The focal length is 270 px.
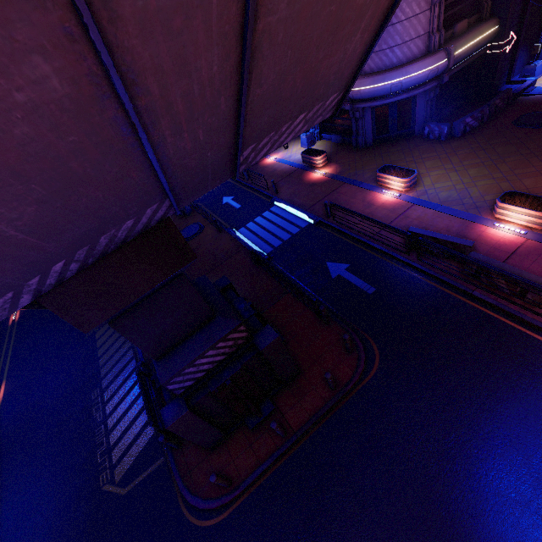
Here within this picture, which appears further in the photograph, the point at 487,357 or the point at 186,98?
the point at 487,357

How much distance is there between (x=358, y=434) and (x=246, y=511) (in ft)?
13.1

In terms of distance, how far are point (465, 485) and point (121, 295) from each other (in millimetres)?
9540

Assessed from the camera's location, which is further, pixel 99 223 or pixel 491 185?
pixel 491 185

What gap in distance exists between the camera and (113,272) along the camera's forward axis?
5250mm

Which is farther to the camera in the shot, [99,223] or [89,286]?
[89,286]

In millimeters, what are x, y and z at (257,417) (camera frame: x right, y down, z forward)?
(-482, 5066, 9344)

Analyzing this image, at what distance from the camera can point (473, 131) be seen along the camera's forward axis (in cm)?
1731

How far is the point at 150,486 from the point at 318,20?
12.9 meters

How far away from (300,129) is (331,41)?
2.01m

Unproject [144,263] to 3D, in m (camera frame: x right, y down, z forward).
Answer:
(-2.57, -0.15, 5.50)

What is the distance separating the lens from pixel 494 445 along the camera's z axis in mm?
7262

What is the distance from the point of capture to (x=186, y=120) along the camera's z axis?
3.37 metres

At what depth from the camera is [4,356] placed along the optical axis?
17.0 meters

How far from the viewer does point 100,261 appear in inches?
198

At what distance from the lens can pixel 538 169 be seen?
13312mm

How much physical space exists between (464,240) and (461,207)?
353 centimetres

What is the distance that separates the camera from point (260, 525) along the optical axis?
7.65 m

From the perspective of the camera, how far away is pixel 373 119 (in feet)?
62.5

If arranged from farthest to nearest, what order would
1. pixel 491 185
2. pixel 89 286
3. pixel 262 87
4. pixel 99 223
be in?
pixel 491 185 → pixel 89 286 → pixel 99 223 → pixel 262 87

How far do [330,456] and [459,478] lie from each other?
3309 mm

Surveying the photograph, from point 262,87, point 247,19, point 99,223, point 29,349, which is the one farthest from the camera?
point 29,349

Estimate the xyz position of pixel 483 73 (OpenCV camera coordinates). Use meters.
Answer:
(14.70, -13.70, 18.78)
